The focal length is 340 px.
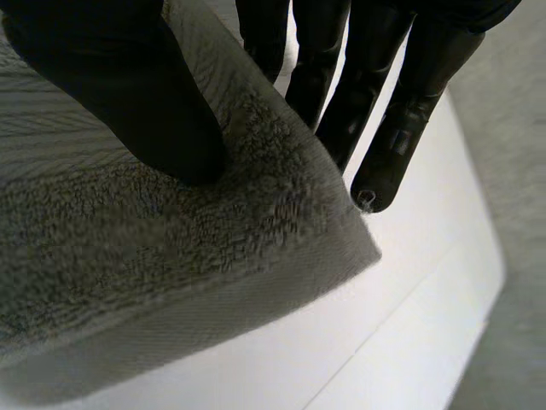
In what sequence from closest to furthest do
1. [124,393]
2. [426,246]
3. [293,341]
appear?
[124,393] → [293,341] → [426,246]

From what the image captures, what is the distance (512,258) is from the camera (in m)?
0.579

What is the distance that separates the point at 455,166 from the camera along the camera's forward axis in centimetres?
52.4

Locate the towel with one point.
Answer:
(171,248)

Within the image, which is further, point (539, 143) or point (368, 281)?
point (539, 143)

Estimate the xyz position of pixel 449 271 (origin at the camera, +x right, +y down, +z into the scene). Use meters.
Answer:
(0.225, 0.087, 0.419)

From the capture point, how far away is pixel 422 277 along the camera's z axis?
0.370 metres

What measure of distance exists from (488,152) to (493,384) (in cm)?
46.2

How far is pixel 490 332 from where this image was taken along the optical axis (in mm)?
636

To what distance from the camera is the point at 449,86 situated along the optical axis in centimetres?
57.6

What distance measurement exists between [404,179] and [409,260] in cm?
9.4

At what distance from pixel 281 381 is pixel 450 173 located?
41.4 cm

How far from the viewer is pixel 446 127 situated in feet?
1.751

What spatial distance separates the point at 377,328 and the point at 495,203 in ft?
1.373

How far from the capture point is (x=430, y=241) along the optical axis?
40.2 centimetres

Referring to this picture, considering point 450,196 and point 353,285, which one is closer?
point 353,285

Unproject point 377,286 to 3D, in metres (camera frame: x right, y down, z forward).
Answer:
(0.100, 0.078, 0.311)

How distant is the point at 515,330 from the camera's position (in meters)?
0.605
